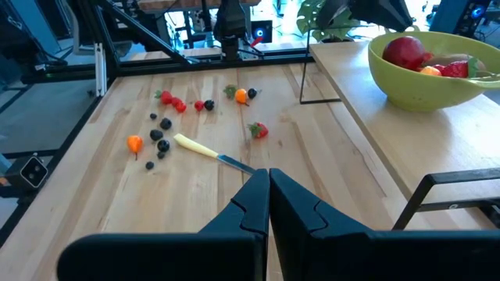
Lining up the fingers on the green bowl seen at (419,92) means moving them eighteen centimetres to the right and one centimetre up.
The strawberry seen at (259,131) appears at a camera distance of fifty-two centimetres.
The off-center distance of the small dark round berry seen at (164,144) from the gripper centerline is eighteen centimetres to the left.
